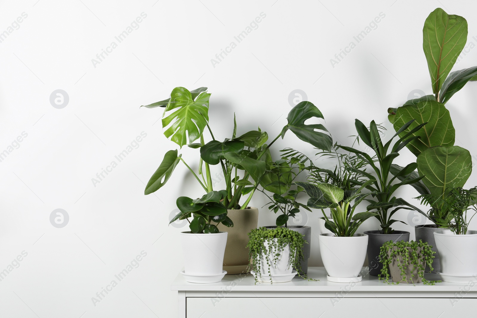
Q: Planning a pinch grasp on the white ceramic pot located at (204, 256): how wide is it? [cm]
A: 14.1cm wide.
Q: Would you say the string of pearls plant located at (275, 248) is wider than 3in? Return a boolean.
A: true
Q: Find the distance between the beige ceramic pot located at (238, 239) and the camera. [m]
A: It's roughly 1.501m from the lens.
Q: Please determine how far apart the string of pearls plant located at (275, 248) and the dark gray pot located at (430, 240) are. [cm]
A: I get 50.1cm.
